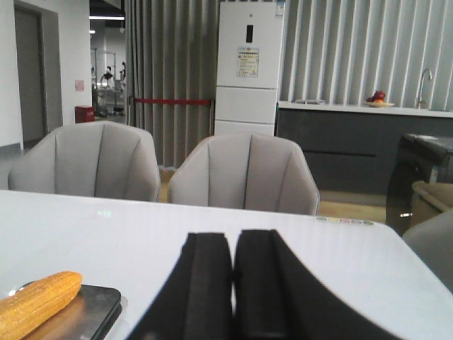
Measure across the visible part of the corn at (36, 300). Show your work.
Physical size ≈ 4.6 cm
Edges: (28, 284), (47, 318)
Size in the image = sqrt((47 - 28)^2 + (318 - 284)^2) = 39 px
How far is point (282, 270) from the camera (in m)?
0.089
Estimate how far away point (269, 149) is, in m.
1.186
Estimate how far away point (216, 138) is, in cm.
122.8
